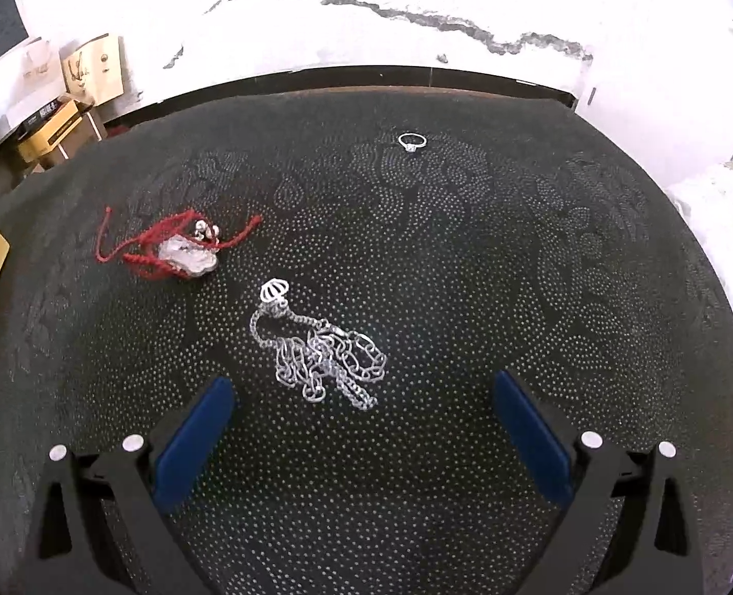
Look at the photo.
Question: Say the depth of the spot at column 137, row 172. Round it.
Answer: 7 in

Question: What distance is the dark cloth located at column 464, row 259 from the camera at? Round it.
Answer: 6 in

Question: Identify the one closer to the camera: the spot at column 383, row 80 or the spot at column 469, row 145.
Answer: the spot at column 469, row 145

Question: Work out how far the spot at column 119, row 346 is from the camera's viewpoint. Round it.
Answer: 5 in

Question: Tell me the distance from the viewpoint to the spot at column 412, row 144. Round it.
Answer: 7 in

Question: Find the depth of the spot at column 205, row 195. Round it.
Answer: 7 in

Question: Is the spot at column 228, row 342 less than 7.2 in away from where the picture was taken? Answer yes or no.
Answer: yes

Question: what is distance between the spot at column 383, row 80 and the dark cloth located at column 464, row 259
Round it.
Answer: 55 in

